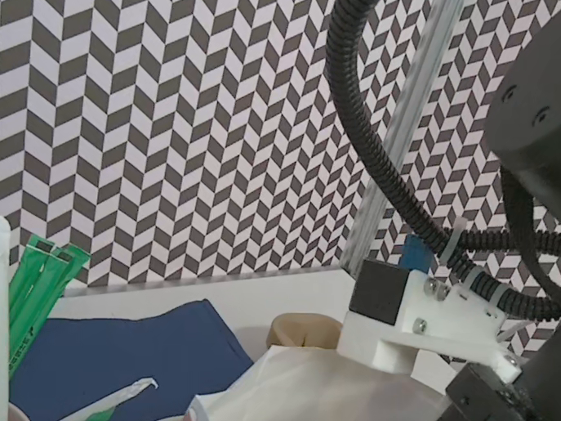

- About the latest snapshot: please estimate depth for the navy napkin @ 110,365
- Maybe 20.6 inches.
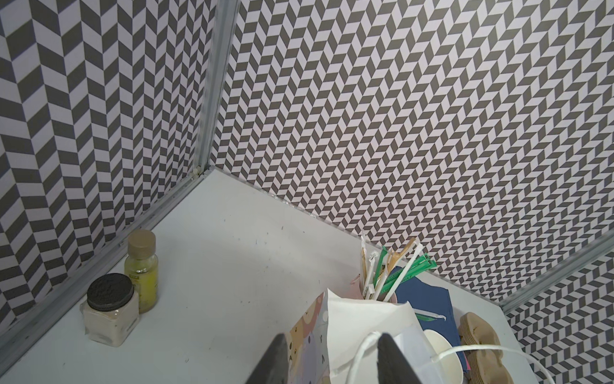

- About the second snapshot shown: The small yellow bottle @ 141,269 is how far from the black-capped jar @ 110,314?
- Roughly 2.2 inches in a straight line.
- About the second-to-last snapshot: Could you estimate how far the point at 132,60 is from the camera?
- Close to 26.3 inches.
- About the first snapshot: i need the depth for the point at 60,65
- Approximately 24.7 inches.
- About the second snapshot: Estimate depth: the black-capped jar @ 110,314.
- Depth: 11.9 inches.
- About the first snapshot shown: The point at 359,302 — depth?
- 9.8 inches.
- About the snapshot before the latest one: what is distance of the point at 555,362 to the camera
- Estimated at 7.2 inches.
